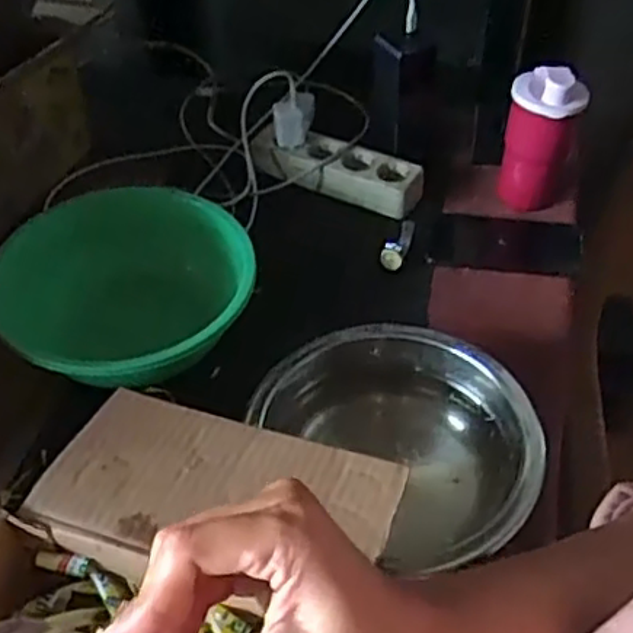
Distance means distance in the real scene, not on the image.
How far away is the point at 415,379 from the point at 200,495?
24.1cm

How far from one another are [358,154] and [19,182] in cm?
36.7

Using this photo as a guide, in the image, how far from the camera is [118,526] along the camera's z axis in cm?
51.1

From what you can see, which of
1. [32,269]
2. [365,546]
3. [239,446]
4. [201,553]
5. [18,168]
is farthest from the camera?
[18,168]

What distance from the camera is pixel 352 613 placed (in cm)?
25.5

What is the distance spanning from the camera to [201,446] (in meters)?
0.564

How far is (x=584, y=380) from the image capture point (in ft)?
3.982

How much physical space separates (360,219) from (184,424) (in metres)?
0.415

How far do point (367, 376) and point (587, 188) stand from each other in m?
0.551

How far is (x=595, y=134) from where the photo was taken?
41.54 inches

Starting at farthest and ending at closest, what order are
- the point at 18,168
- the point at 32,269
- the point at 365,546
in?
the point at 18,168 → the point at 32,269 → the point at 365,546

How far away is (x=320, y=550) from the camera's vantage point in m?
0.255

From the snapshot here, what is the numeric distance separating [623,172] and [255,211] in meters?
0.521

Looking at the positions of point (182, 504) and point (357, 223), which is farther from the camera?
point (357, 223)

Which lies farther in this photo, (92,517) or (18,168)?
(18,168)

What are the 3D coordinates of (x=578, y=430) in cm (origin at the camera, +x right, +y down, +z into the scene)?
(40.1, 17.4, 123.5)

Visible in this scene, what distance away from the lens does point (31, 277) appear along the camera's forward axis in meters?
0.742

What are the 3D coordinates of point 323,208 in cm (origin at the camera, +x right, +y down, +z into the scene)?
(0.9, -12.1, 92.1)

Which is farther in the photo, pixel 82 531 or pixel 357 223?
pixel 357 223

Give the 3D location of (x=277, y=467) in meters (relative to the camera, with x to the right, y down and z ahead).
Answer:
(-0.026, 0.101, 0.545)

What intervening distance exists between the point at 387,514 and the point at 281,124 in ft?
1.694

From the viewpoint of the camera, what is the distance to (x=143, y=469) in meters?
0.550

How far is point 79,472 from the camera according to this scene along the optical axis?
54.5 centimetres
